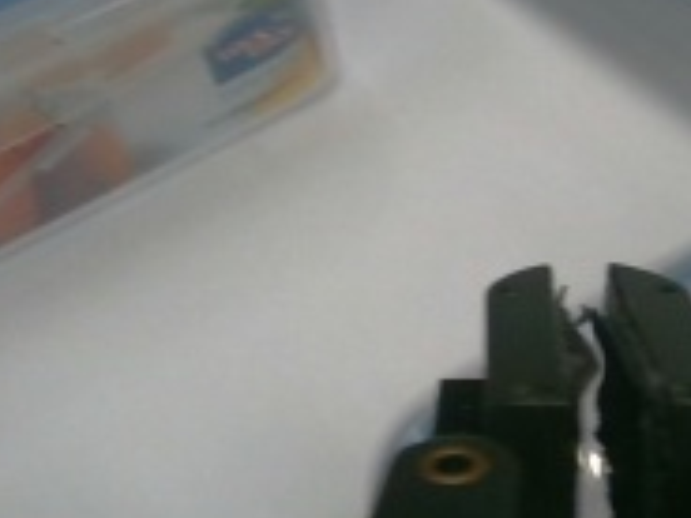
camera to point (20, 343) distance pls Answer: 21.6 centimetres
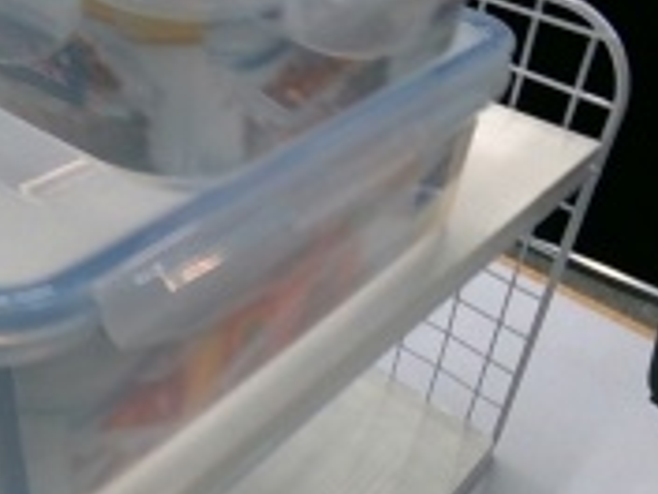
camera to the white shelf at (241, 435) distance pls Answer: 19.7 centimetres
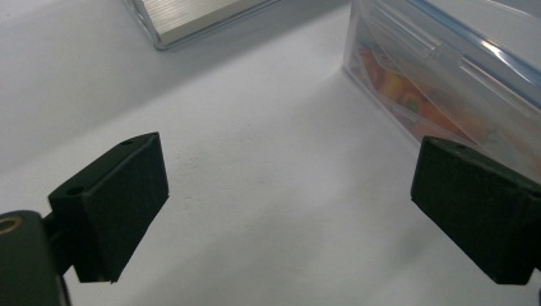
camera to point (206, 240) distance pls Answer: 13.2 centimetres
